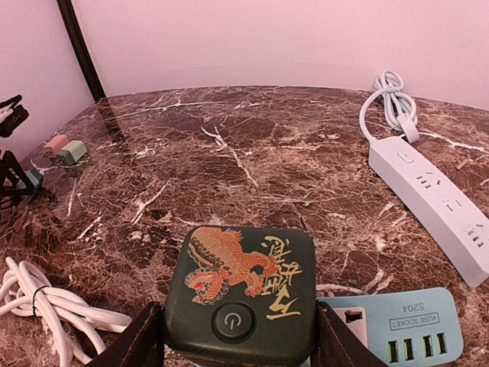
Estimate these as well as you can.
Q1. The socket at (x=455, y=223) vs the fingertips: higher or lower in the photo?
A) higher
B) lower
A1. A

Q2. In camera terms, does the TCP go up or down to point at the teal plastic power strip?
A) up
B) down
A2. B

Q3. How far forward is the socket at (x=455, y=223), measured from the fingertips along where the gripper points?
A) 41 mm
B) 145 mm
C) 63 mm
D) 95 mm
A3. C

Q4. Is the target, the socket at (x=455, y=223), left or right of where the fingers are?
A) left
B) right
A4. B

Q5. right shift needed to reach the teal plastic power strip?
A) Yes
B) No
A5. A

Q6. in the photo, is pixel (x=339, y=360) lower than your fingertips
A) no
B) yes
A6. B

